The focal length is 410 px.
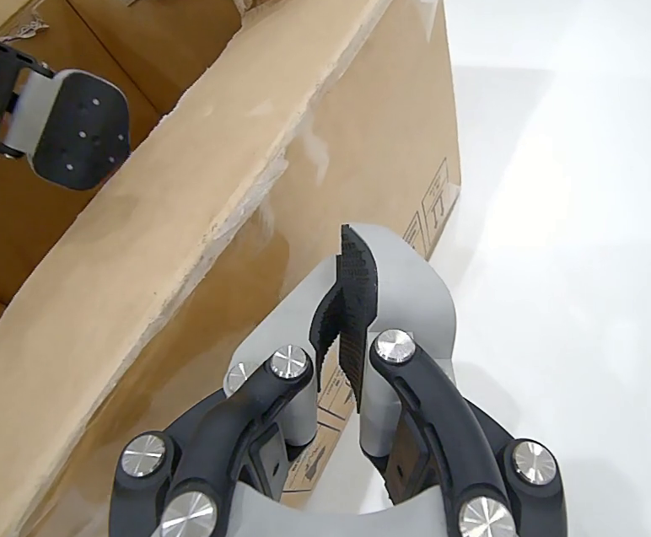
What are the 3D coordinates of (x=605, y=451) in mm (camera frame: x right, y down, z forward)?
(128, 86, 177)

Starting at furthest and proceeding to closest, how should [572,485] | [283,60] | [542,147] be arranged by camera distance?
1. [542,147]
2. [572,485]
3. [283,60]

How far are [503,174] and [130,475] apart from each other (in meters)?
0.27

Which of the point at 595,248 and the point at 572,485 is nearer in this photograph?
the point at 572,485

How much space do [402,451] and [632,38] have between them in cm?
36.0

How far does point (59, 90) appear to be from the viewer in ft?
0.63

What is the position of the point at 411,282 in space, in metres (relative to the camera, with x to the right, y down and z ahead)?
(0.019, 0.004, 0.096)

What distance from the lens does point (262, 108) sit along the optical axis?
136 mm

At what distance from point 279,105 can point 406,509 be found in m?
0.12

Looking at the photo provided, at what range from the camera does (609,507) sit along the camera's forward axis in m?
0.17

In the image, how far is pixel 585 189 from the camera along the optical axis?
0.780 feet

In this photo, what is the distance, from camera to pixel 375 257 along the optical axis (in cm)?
10.0

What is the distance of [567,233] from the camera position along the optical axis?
23.0 centimetres

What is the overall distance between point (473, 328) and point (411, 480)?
162mm

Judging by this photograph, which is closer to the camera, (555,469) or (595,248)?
(555,469)

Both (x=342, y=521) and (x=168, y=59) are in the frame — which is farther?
(x=168, y=59)

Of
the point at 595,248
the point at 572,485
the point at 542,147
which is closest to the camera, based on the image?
the point at 572,485

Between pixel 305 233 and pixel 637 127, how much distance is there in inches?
9.79

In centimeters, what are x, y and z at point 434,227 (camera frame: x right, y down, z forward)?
(6.3, -2.4, 24.4)

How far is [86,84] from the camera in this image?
19.8 centimetres

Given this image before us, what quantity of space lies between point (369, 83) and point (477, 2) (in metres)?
0.31

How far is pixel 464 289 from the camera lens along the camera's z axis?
0.787 feet

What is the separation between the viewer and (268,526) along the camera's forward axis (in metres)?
0.06
